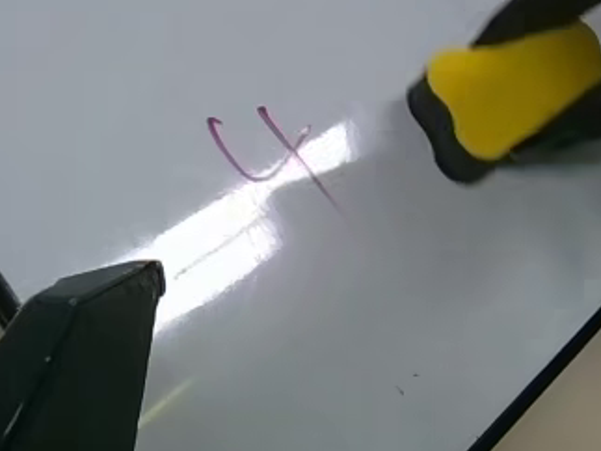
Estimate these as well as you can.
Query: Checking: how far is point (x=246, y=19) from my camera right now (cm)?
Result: 22.0 centimeters
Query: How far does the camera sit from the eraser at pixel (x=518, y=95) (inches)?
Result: 8.8 inches
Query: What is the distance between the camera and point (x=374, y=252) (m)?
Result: 0.208 meters
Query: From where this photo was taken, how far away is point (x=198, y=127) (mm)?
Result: 200 millimeters
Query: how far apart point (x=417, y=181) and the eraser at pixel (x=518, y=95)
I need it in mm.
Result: 40 millimeters
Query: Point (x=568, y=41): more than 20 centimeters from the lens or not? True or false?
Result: True
